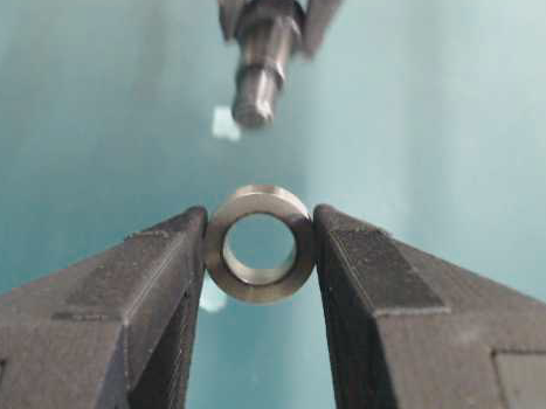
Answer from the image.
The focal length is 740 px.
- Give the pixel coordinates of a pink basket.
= not in frame
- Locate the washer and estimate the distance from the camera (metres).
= (260, 242), 0.219 metres
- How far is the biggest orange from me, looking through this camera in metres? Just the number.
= not in the image
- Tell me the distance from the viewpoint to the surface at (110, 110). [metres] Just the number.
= 0.233
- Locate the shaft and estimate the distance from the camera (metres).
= (263, 54), 0.144 metres
